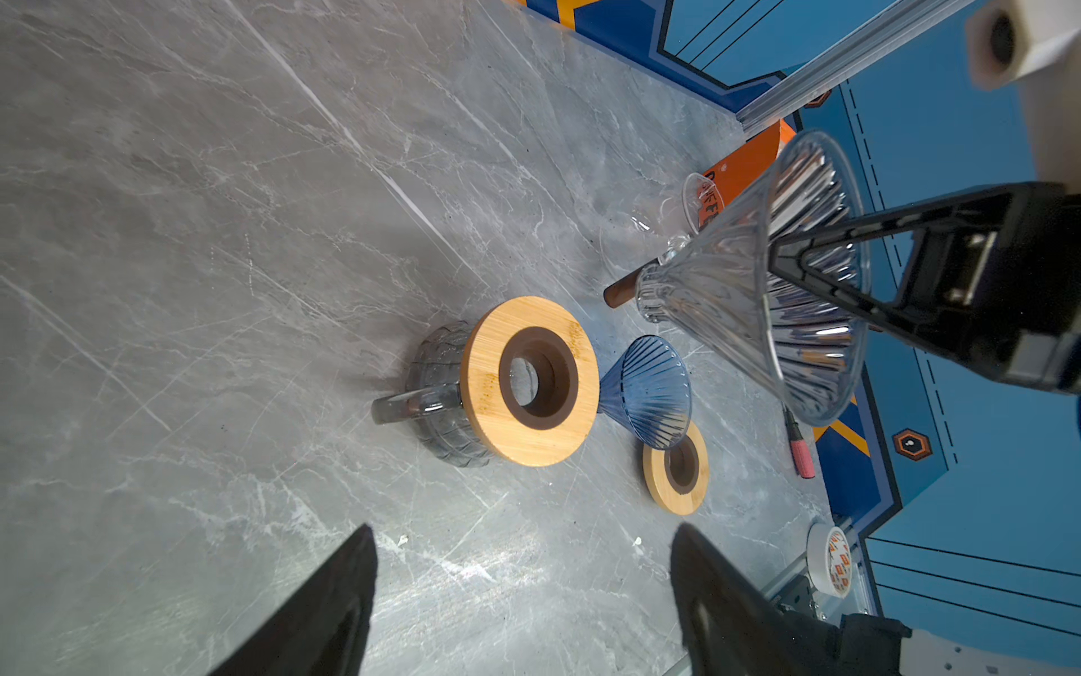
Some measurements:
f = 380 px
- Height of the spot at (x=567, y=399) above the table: 10.9 cm
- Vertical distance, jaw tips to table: 21.7 cm
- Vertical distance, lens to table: 30.4 cm
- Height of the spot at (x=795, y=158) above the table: 24.8 cm
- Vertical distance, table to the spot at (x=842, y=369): 23.3 cm
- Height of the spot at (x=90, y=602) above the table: 0.0 cm
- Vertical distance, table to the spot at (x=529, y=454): 10.9 cm
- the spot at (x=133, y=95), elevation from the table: 0.0 cm
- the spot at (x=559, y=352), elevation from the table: 10.8 cm
